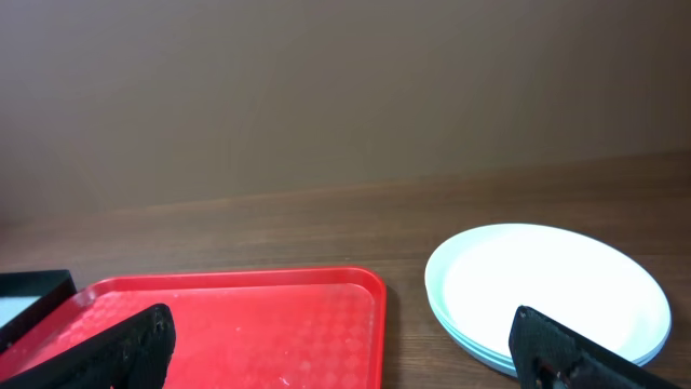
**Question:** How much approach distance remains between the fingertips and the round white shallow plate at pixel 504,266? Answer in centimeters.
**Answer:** Close to 22.6 cm.

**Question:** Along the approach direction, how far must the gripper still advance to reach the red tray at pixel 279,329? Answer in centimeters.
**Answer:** 18.7 cm ahead.

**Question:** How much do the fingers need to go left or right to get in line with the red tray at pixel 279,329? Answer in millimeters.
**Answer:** Maybe 64 mm to the left.

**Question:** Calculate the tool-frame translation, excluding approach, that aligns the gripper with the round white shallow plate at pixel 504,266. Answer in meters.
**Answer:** Move 0.166 m to the right and 0.147 m down.

